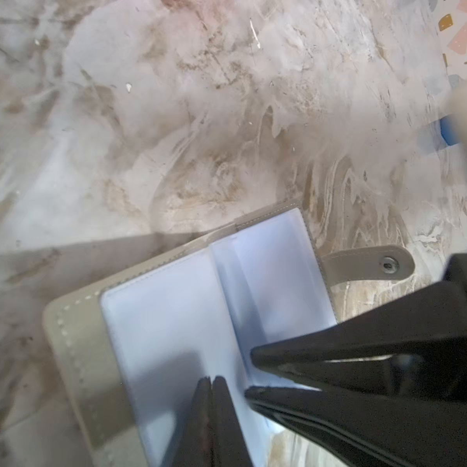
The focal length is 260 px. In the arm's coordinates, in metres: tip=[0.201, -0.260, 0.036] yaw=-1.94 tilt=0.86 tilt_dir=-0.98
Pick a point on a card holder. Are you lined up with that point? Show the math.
Card holder: pixel (165, 323)
Going straight down, the gripper lands at: (174, 380)
Gap right in the image ≈ -0.013 m
Gap up in the image ≈ 0.024 m
Image right, in the arm's axes = (cos(yaw), sin(yaw)) = (cos(-1.94), sin(-1.94)) = (-0.361, -0.933)
Image up, in the arm's axes = (-sin(yaw), cos(yaw)) = (0.933, -0.361)
Move = gap right × image right + gap up × image up = -0.013 × (-0.361, -0.933) + 0.024 × (0.933, -0.361) = (0.027, 0.003) m
Target = tip + move = (0.201, -0.260) + (0.027, 0.003) = (0.228, -0.257) m
Length of the move = √(0.027² + 0.003²) = 0.027 m
Lined up (within 0.02 m)? 0.027 ≥ 0.02, so no
